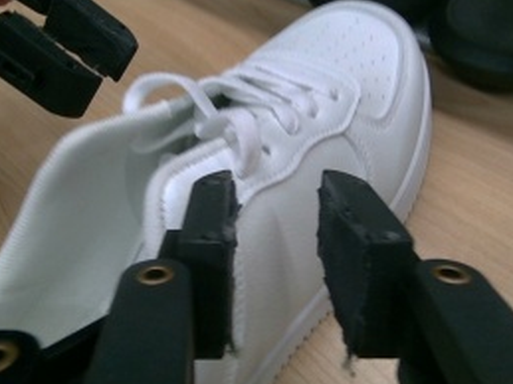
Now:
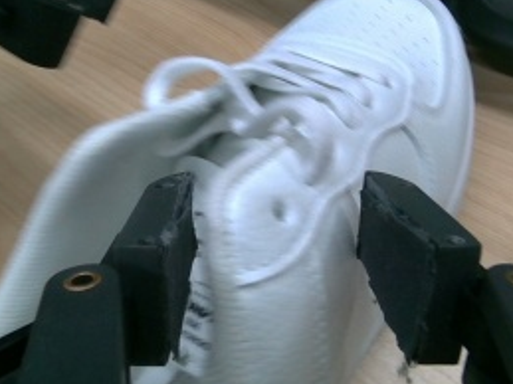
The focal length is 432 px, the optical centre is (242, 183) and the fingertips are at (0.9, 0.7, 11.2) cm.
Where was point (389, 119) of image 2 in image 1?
[329, 128]
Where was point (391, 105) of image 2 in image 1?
[333, 116]
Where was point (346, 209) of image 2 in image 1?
[275, 202]
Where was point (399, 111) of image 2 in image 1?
[340, 121]
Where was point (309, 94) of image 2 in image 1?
[263, 104]
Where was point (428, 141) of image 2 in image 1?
[368, 147]
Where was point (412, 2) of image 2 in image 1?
[378, 24]
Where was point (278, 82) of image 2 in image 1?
[241, 93]
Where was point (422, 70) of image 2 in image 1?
[375, 85]
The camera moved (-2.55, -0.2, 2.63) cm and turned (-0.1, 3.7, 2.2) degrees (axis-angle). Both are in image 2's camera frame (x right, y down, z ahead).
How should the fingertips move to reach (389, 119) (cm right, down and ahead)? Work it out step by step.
In image 1: (329, 128)
Lens distortion: small
With the camera's turn undone = (329, 128) rotated by (0.1, -3.7, -2.2) degrees = (298, 125)
Parallax in x = 298 − 389 = -91 px
Pixels from centre = 298 − 242 = 56 px
Depth = (focal length × move right − pixels from centre × move ahead) ÷ parallax = (432 × (-2.55) − 56 × 2.63) ÷ (-91) = (-1101.6 − 147.28) ÷ (-91) = -1248.88 ÷ (-91) = 13.7 cm
Right of the camera = (x − centre x) × depth ÷ focal length = (389 − 242) × 13.7 ÷ 432 = 4.7 cm
Down from the camera = (y − centre y) × depth ÷ focal length = (119 − 183) × 13.7 ÷ 432 = -2.0 cm
From the fingertips = (right, down, depth) − fingertips = (4.7, -2.0, 13.7) − (0.9, 0.7, 11.2) = (3.8, -2.7, 2.5) cm
Would the fingertips close on that exact spot? no
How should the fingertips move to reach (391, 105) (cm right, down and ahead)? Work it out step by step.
In image 1: (333, 116)
Lens distortion: small
With the camera's turn undone = (333, 116) rotated by (0.1, -3.7, -2.2) degrees = (302, 113)
Parallax in x = 302 − 391 = -89 px
Pixels from centre = 302 − 242 = 60 px
Depth = (focal length × move right − pixels from centre × move ahead) ÷ parallax = (432 × (-2.55) − 60 × 2.63) ÷ (-89) = (-1101.6 − 157.8) ÷ (-89) = -1259.4 ÷ (-89) = 14.2 cm
Right of the camera = (x − centre x) × depth ÷ focal length = (391 − 242) × 14.2 ÷ 432 = 4.9 cm
Down from the camera = (y − centre y) × depth ÷ focal length = (105 − 183) × 14.2 ÷ 432 = -2.6 cm
From the fingertips = (right, down, depth) − fingertips = (4.9, -2.6, 14.2) − (0.9, 0.7, 11.2) = (4.0, -3.3, 3.0) cm
Would the fingertips close on that exact spot? no
